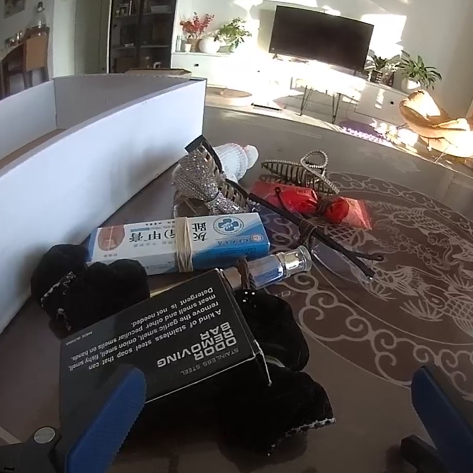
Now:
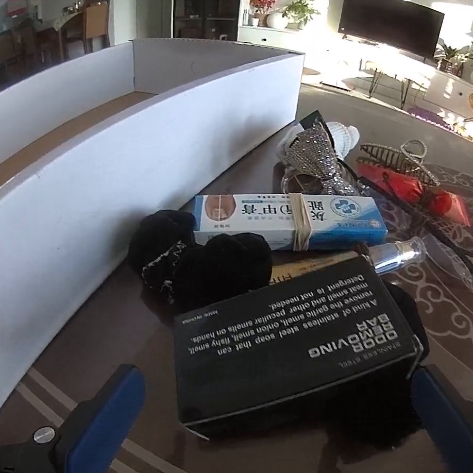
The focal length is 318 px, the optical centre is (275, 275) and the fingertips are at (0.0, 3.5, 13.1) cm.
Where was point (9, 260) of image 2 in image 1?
out of view
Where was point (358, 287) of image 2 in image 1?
[207, 299]
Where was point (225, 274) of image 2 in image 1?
[103, 299]
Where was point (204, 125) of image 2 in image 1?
[101, 160]
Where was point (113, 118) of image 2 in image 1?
[17, 160]
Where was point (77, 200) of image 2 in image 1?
out of view
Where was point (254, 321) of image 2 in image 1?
[118, 338]
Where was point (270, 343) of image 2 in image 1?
[128, 357]
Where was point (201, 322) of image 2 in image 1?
[79, 342]
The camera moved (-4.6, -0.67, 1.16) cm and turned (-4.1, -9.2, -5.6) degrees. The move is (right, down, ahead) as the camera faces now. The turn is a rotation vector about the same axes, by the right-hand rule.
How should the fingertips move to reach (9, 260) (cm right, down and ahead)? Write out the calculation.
Match in image 1: out of view, so can't triangulate
Depth by eye: about 11.3 cm
Right of the camera: about -12.9 cm
Down from the camera: about -0.7 cm
From the fingertips = (right, down, depth) - fingertips = (-12.9, -0.7, 11.3) - (0.0, 3.5, 13.1) = (-12.9, -4.2, -1.8) cm
Between the fingers? no
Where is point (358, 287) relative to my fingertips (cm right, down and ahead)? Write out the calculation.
Match in image 1: (207, 299)
Lens distortion: small
With the camera's turn undone = (207, 299) rotated by (4.1, 9.2, 5.6) degrees = (258, 272)
Parallax in x = 258 - 358 = -100 px
Pixels from centre = 258 - 275 = -17 px
Depth = (focal length * move right - pixels from centre * move ahead) / parallax = (318 * (-4.6) - (-17) * 1.16) / (-100) = (-1462.8 - (-19.72)) / (-100) = -1443.08 / (-100) = 14.4 cm
Right of the camera = (x - centre x) * depth / focal length = (358 - 275) * 14.4 / 318 = 3.8 cm
Down from the camera = (y - centre y) * depth / focal length = (287 - 275) * 14.4 / 318 = 0.5 cm
From the fingertips = (right, down, depth) - fingertips = (3.8, 0.5, 14.4) - (0.0, 3.5, 13.1) = (3.8, -3.0, 1.3) cm
Between the fingers? no
